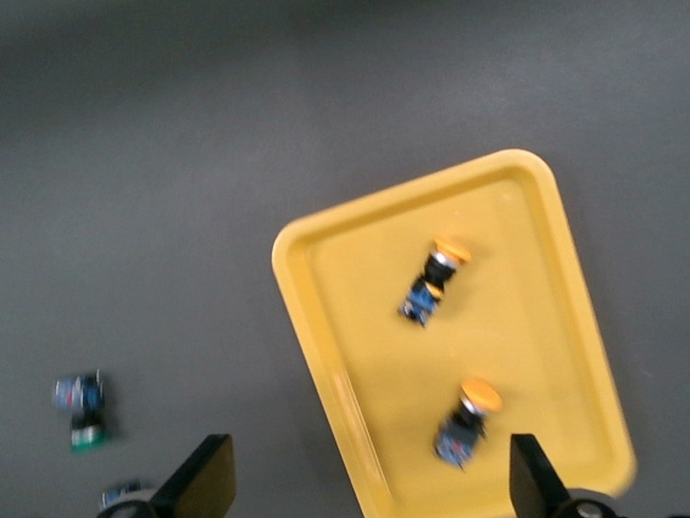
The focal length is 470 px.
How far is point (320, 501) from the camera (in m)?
0.505
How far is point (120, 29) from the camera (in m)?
0.459
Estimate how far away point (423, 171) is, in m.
0.442
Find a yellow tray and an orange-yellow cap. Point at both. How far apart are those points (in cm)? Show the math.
Yellow tray: at (513, 322), depth: about 45.1 cm
Orange-yellow cap: at (478, 391), depth: about 45.1 cm
Gap across the image: about 7.5 cm
Depth gap = 45.1 - 45.1 = 0.0 cm
Straight-line distance = sqrt(gap across the image^2 + depth gap^2) = sqrt(7.5^2 + 0.0^2) = 7.5 cm
